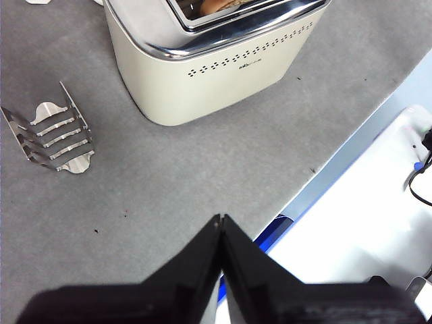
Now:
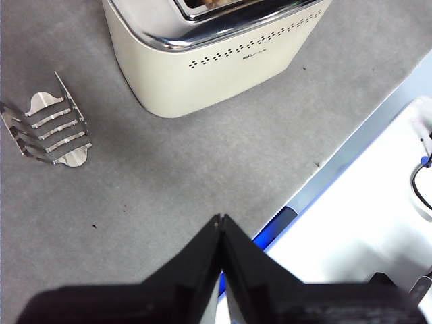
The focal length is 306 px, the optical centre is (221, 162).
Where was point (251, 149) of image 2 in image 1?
[249, 156]
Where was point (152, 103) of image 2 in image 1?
[152, 112]
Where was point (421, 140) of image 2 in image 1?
[414, 146]
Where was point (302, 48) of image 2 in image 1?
[296, 59]
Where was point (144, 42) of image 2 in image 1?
[146, 52]
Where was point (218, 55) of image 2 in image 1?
[215, 64]
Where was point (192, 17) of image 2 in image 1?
[190, 28]
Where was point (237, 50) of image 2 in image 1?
[234, 59]
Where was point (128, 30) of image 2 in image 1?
[131, 40]
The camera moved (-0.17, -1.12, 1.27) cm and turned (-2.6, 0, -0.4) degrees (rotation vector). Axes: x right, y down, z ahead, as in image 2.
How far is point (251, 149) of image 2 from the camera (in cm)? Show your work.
In image 1: (249, 156)
Lens distortion: small
Corrected for the turn = (249, 156) rotated by (2.6, 0, 0.4) degrees = (249, 142)
Shift in y = 142 - 149 = -7 px, too small to triangulate
Depth by eye: about 44.7 cm
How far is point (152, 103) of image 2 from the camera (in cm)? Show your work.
In image 1: (152, 112)
Lens distortion: small
Corrected for the turn = (152, 112) rotated by (2.6, 0, 0.4) degrees = (152, 97)
Shift in y = 97 - 103 = -6 px, too small to triangulate
Depth by eye: about 39.0 cm
